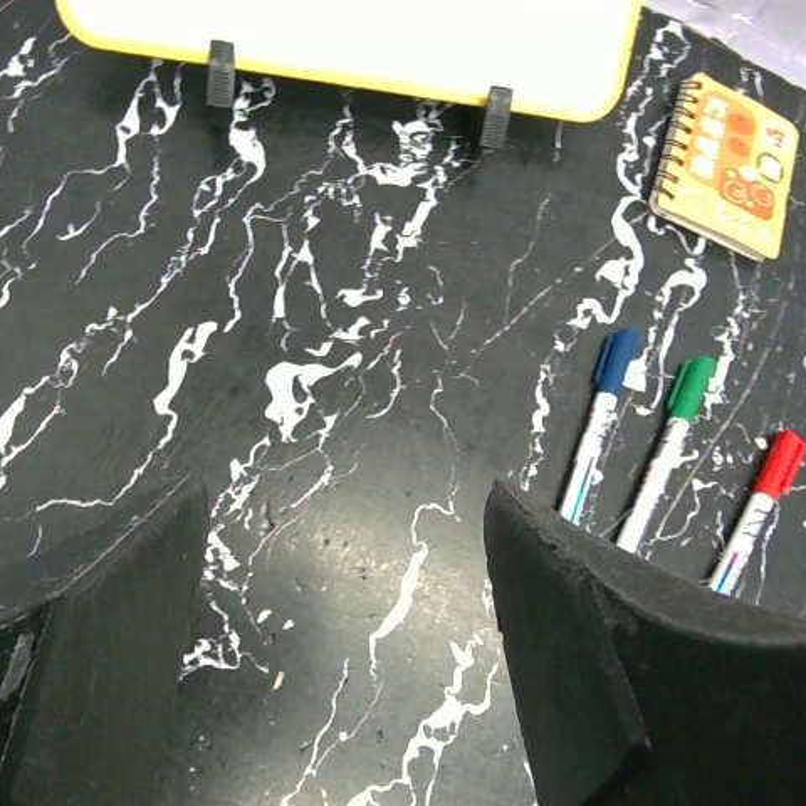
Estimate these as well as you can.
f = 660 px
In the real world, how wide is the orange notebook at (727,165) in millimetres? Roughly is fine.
I'd estimate 85mm.
